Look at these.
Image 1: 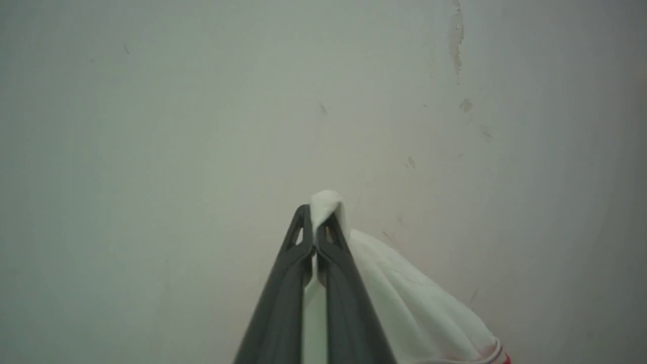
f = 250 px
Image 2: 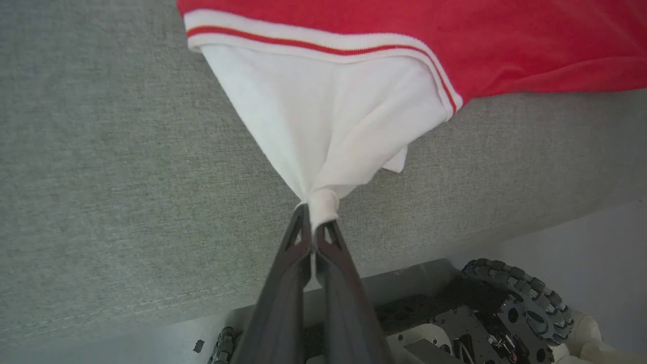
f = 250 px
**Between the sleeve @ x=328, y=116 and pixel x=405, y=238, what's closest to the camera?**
Pretty sure it's the sleeve @ x=328, y=116.

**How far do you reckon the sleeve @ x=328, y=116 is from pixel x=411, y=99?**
Just about 0.051 m.

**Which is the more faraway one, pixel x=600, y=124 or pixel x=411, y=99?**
Farther: pixel x=600, y=124

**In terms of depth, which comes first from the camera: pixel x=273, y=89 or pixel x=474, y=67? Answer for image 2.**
Going with pixel x=273, y=89.

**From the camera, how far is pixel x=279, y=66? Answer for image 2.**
Roughly 0.130 m.

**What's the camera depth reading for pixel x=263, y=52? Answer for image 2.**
0.127 m, roughly.

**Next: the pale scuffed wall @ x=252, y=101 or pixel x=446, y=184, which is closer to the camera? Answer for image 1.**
Closer: the pale scuffed wall @ x=252, y=101

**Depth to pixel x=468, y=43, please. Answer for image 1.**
The camera is 0.293 m from pixel x=468, y=43.

